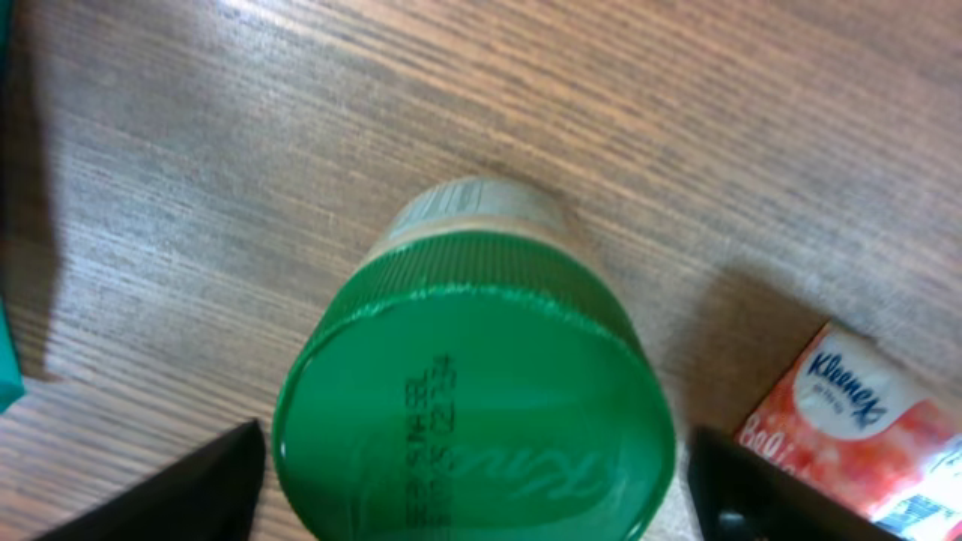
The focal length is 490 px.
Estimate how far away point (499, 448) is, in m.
0.078
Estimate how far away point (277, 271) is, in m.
0.160
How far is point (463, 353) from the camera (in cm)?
7.5
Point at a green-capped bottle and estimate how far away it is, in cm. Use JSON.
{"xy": [474, 392], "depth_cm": 7.6}
